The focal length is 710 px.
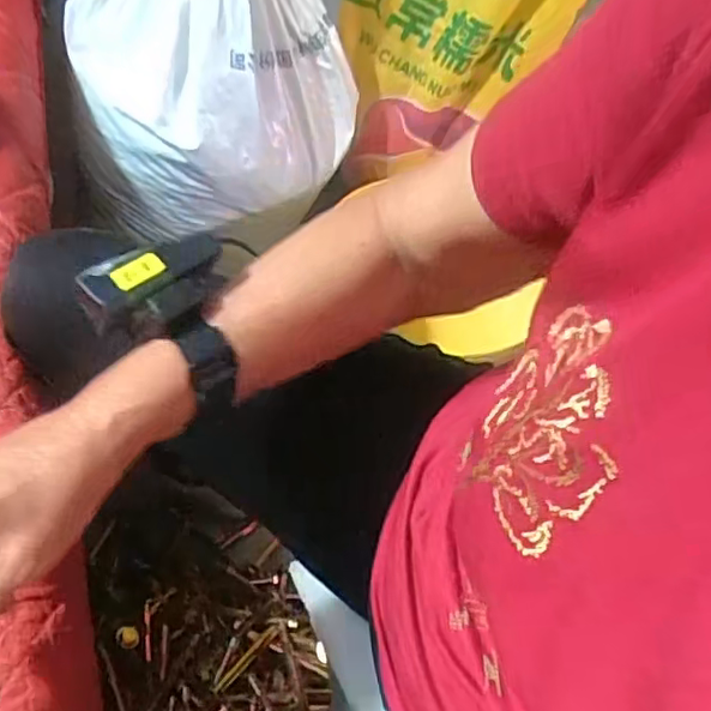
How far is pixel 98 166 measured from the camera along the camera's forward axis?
2.617 feet

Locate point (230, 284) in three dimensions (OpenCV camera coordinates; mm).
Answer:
(-67, -36, 362)

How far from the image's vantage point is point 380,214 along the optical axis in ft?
1.255

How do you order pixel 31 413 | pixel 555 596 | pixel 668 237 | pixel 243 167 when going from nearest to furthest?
pixel 668 237 → pixel 555 596 → pixel 31 413 → pixel 243 167

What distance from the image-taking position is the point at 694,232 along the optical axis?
254mm

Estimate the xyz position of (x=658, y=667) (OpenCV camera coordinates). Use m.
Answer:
(0.098, 0.105, 0.254)

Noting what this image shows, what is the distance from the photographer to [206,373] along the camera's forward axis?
33.3 centimetres

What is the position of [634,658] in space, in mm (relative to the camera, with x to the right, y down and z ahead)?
(94, 106, 263)

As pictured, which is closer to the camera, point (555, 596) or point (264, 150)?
point (555, 596)

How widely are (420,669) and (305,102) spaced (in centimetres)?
61.8

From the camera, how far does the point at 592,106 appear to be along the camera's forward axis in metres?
0.282

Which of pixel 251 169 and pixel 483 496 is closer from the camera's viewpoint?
pixel 483 496

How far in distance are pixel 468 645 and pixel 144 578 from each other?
49.0cm

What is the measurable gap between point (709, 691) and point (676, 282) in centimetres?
13.0

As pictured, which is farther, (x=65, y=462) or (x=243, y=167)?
(x=243, y=167)

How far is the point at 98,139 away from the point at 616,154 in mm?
640

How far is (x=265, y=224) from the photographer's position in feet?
2.764

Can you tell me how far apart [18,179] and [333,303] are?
0.330 m

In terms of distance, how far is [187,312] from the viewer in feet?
1.084

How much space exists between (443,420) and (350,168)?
0.561 meters

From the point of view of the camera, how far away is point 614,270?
0.952ft

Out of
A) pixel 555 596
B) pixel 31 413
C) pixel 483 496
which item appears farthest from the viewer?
pixel 31 413

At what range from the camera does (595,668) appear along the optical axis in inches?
10.94
